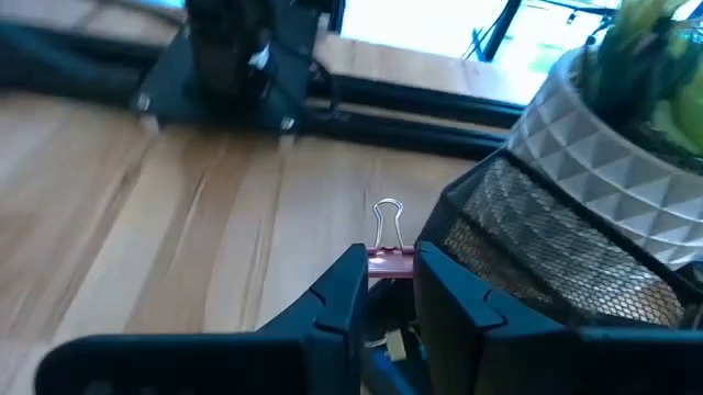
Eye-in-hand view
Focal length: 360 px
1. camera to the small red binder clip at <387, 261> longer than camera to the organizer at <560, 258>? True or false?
false
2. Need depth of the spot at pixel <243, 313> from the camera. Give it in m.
0.206m
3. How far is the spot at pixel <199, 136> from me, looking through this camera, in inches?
11.2in
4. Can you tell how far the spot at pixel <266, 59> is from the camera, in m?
0.287m
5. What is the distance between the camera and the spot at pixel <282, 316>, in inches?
2.5in
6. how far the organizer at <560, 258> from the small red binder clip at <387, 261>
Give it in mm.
150mm
